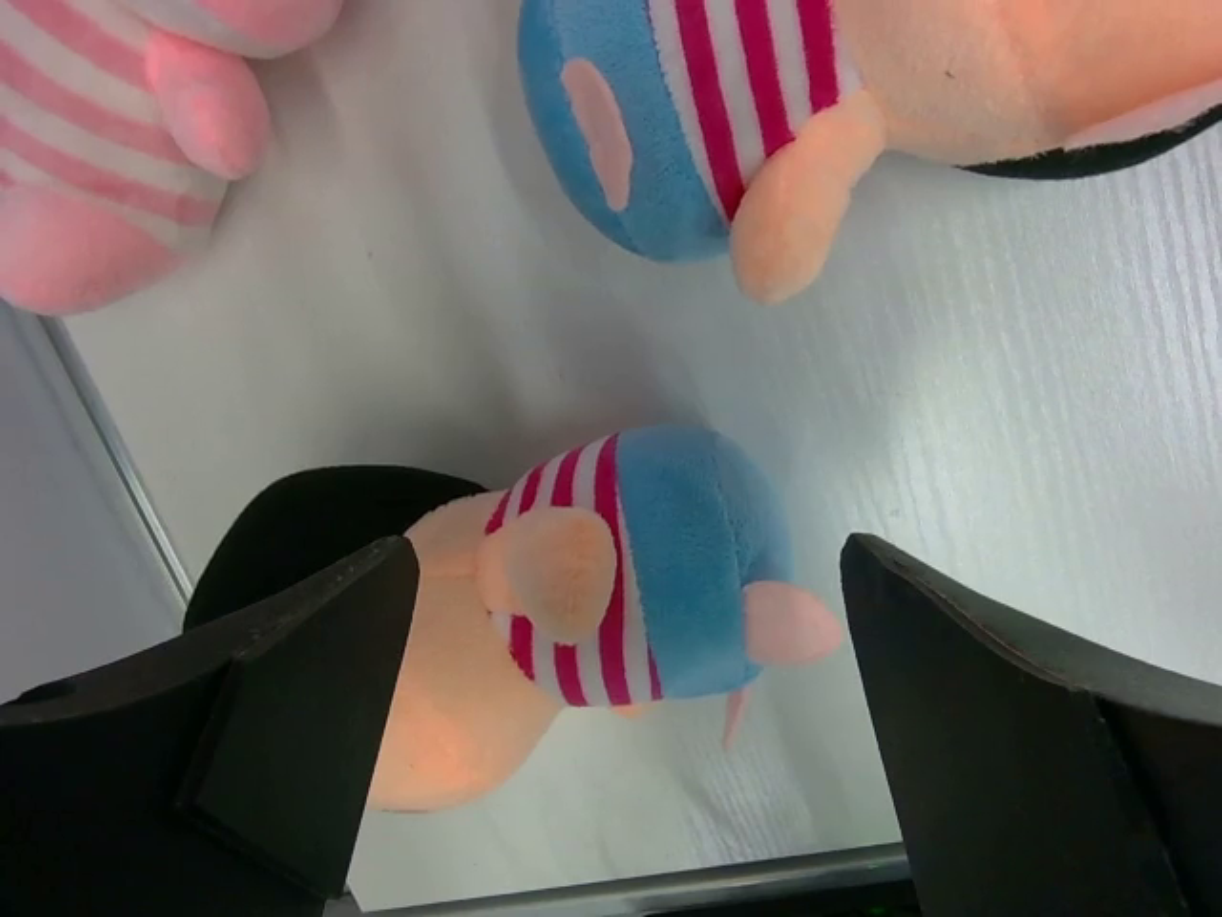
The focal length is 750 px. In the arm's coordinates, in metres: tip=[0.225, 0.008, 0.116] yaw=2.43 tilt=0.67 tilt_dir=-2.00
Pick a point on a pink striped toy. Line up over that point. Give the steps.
Pink striped toy: at (707, 125)
Going straight down, the gripper lands at: (655, 510)
Error right in the image ~ 0.012 m
Error up in the image ~ 0.084 m
Image right, in the arm's axes = (cos(yaw), sin(yaw)) = (cos(2.43), sin(2.43)) = (-0.757, 0.653)
Image up, in the arm's axes = (-sin(yaw), cos(yaw)) = (-0.653, -0.757)
Move = error right * image right + error up * image up = 0.012 * (-0.757, 0.653) + 0.084 * (-0.653, -0.757) = (-0.064, -0.056) m
Goal = tip + move = (0.225, 0.008) + (-0.064, -0.056) = (0.161, -0.048) m
Length of the move = sqrt((-0.064)**2 + (-0.056)**2) = 0.085 m
Already lined up (within 0.02 m)? 0.085 >= 0.02, so no
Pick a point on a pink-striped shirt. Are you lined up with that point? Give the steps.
Pink-striped shirt: at (753, 67)
Going straight down, the gripper lands at: (655, 510)
Error right in the image ~ 0.020 m
Error up in the image ~ 0.094 m
Image right, in the arm's axes = (cos(yaw), sin(yaw)) = (cos(2.43), sin(2.43)) = (-0.757, 0.653)
Image up, in the arm's axes = (-sin(yaw), cos(yaw)) = (-0.653, -0.757)
Move = error right * image right + error up * image up = 0.020 * (-0.757, 0.653) + 0.094 * (-0.653, -0.757) = (-0.077, -0.058) m
Goal = tip + move = (0.225, 0.008) + (-0.077, -0.058) = (0.148, -0.050) m
Length of the move = sqrt((-0.077)**2 + (-0.058)**2) = 0.096 m
Lined up (within 0.02 m)? 0.096 >= 0.02, so no
